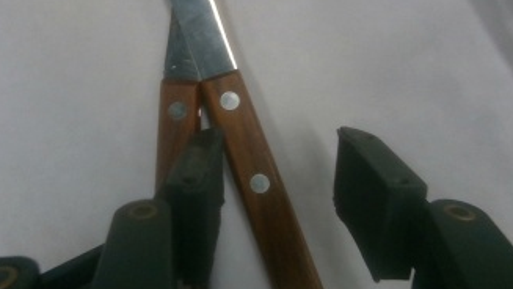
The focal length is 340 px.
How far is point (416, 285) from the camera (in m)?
0.069
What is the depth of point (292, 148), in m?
0.120
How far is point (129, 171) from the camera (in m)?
0.118
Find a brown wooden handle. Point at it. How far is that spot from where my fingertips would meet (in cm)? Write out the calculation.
Where the fingertips would meet: at (276, 150), depth ≈ 11.2 cm
Brown wooden handle: at (278, 234), depth ≈ 10.7 cm
Ahead = object depth - fingertip depth = 10.7 - 11.2 = -0.5 cm
Right of the fingertips ≈ 0.0 cm
Down from the fingertips ≈ 2.6 cm
Total distance = √(ahead² + right² + down²) = √((-0.5)² + 0.0² + 2.6²) = 2.6 cm
